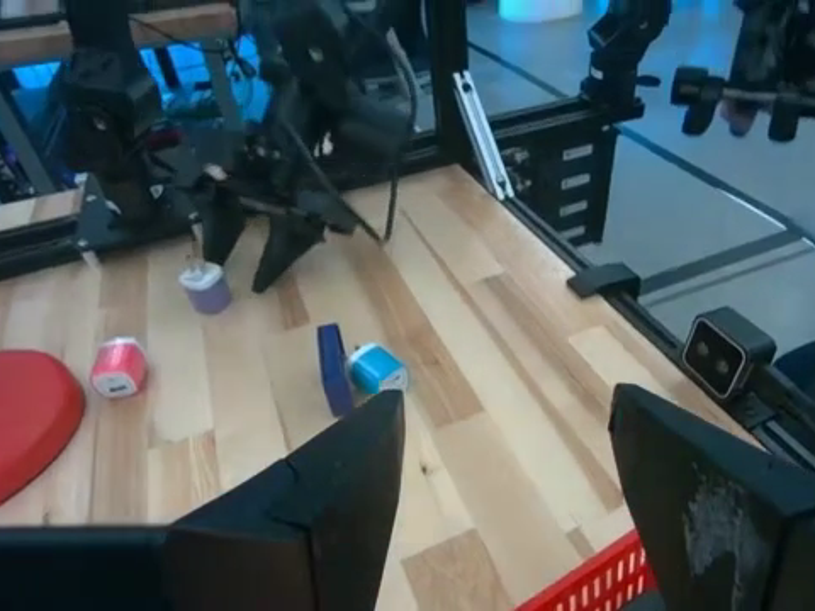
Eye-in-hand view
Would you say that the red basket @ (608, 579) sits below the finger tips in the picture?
yes
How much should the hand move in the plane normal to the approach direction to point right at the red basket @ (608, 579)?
right by 0.055 metres, down by 0.143 metres
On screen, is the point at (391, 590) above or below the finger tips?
below
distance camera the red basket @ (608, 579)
0.247 metres
